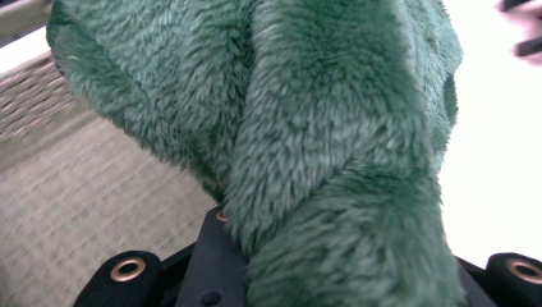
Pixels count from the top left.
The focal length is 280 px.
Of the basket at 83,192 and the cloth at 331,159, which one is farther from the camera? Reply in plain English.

The basket is farther.

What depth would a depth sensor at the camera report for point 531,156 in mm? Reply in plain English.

326 mm, roughly.

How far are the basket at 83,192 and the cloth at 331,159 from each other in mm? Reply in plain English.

That's roughly 285 mm.

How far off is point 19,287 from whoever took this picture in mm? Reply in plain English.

It's roughly 235 mm from the lens.

